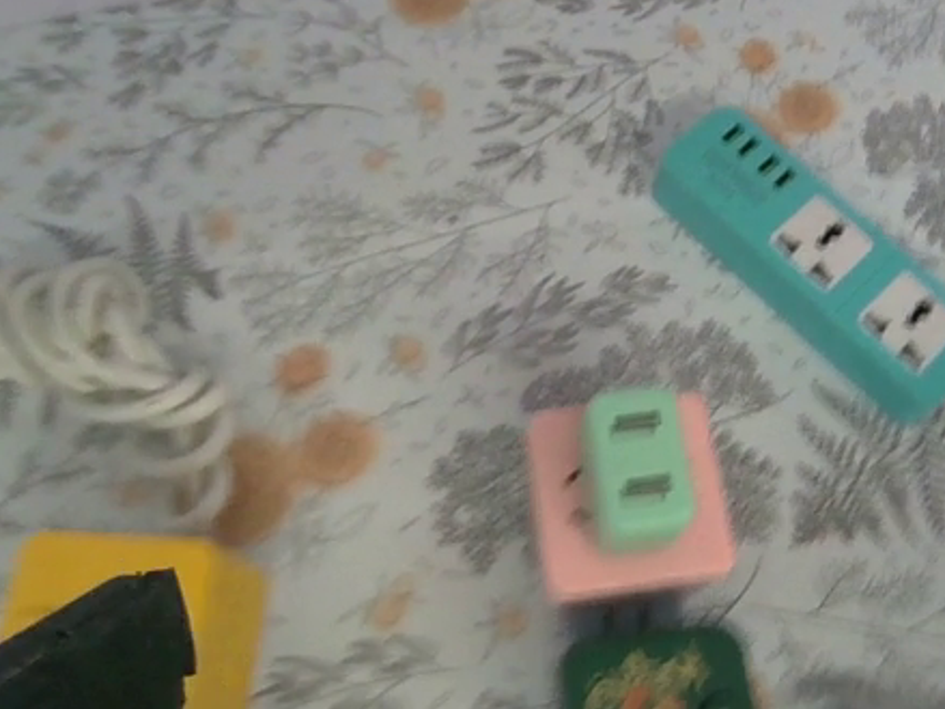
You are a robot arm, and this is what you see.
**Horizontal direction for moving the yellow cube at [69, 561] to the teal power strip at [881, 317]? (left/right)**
right

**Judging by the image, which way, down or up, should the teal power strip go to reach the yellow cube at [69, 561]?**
down

